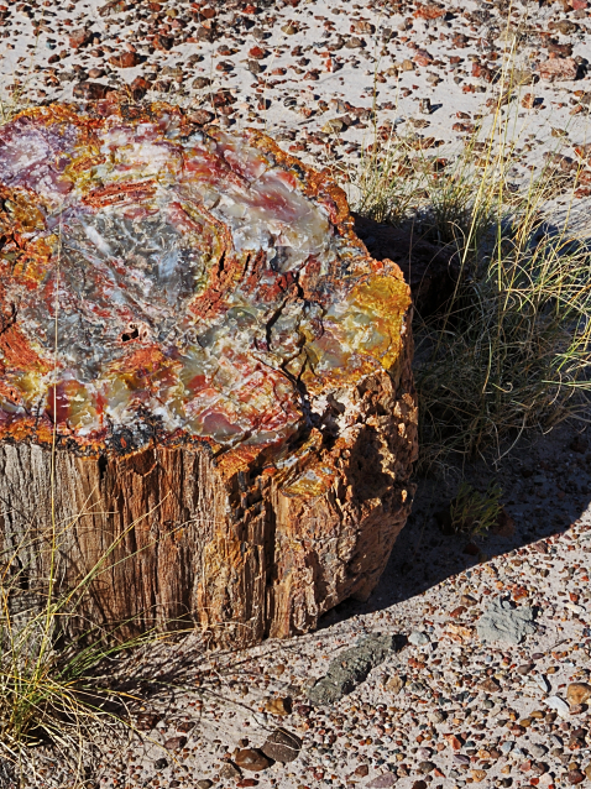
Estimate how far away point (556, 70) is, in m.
4.965
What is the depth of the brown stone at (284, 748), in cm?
290.4
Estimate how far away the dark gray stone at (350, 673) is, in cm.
308.0
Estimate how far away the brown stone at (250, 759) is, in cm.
287.3
